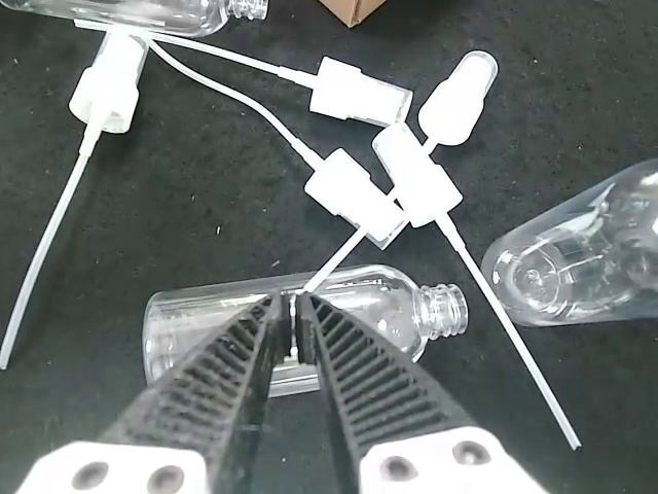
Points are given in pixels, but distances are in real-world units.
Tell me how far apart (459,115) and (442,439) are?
159mm

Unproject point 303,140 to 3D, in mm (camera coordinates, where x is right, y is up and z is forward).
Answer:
(-8, 46, 208)

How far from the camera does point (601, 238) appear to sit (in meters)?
0.14

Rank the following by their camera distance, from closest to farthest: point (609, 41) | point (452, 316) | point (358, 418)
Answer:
point (358, 418) < point (452, 316) < point (609, 41)

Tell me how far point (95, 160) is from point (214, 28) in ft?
0.25

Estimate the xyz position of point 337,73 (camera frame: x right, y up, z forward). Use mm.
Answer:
(7, 72, 198)

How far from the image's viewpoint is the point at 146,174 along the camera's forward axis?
0.20 metres

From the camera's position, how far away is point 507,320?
0.19 m

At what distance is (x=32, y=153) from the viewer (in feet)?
0.64

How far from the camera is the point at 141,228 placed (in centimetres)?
19.3

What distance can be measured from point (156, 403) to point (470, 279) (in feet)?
0.49

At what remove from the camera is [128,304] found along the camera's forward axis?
7.33 inches

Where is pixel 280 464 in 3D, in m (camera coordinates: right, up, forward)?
(-0.016, -0.084, 0.177)

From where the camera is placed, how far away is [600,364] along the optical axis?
0.647ft

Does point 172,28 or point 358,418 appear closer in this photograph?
point 358,418

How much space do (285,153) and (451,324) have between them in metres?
0.10

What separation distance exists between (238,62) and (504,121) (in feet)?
0.42

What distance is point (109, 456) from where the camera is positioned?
0.07 meters

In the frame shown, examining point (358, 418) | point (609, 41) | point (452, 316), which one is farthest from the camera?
point (609, 41)

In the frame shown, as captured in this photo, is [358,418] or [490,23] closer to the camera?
[358,418]

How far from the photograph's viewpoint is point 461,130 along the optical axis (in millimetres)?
205

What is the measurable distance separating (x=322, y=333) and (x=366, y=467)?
1.62 inches
